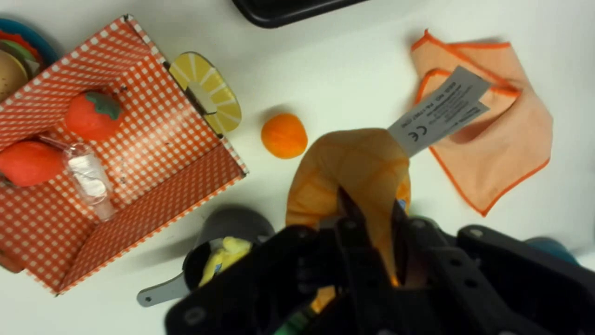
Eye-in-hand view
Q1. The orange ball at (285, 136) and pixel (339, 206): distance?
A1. Around 9.9 inches

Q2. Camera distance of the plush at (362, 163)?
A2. Around 6.2 inches

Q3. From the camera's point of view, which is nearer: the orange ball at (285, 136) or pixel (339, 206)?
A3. Pixel (339, 206)

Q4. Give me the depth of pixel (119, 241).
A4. Around 15.0 inches

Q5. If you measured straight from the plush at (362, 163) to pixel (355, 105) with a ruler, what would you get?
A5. Around 11.8 inches

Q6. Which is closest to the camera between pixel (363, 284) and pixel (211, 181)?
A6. Pixel (363, 284)

